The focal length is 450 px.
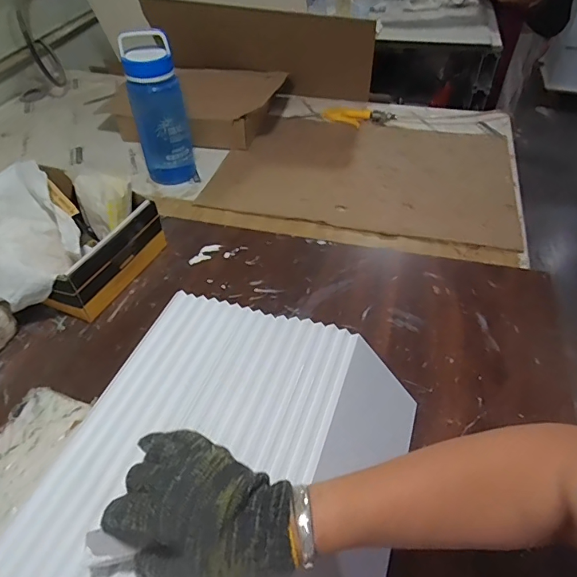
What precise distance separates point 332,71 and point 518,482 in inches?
44.86

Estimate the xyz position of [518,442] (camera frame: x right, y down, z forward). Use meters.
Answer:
(0.165, 0.111, 0.321)

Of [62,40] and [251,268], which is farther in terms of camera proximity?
[62,40]

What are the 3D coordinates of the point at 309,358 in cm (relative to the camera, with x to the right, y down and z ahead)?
(2.4, 7.8, 50.4)

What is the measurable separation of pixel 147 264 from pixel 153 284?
0.145 feet

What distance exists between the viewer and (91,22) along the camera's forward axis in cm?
152.6

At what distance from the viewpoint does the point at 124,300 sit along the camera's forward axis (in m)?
0.72

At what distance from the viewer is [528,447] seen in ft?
1.03

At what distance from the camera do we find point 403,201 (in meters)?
0.92

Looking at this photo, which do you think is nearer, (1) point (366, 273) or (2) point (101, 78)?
(1) point (366, 273)

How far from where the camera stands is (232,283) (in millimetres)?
749

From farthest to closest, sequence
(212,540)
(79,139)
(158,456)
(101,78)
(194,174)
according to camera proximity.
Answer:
(101,78) → (79,139) → (194,174) → (158,456) → (212,540)

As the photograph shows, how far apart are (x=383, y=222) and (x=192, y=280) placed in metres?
0.39

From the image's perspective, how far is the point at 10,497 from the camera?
41.2cm

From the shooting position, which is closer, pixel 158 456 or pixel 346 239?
pixel 158 456

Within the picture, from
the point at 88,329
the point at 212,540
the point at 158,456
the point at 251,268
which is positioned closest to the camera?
the point at 212,540

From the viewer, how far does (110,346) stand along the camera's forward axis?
65.9cm

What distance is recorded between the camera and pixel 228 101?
3.790 ft

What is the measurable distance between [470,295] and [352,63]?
0.73 meters

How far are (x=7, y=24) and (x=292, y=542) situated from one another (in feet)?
5.13

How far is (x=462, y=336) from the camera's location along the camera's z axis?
25.98 inches

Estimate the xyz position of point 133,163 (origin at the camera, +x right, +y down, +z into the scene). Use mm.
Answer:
(-369, -297, 1062)

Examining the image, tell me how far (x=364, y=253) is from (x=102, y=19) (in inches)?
42.55
